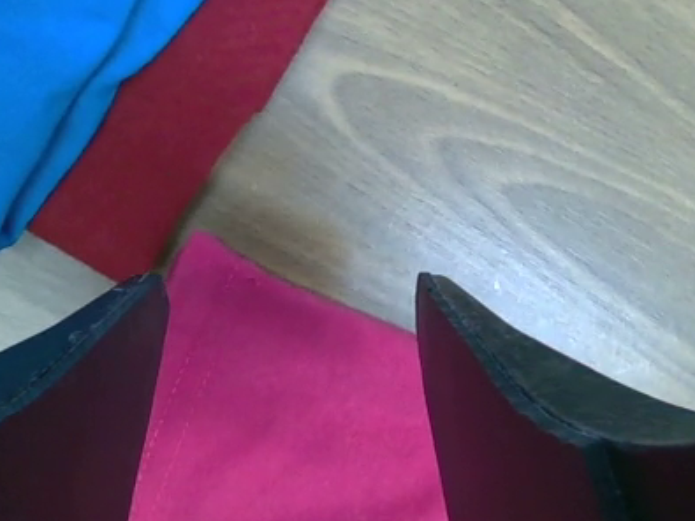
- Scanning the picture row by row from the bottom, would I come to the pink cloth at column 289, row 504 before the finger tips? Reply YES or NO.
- YES
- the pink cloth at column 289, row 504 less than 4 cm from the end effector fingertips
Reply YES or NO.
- NO
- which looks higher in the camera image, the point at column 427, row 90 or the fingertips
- the point at column 427, row 90
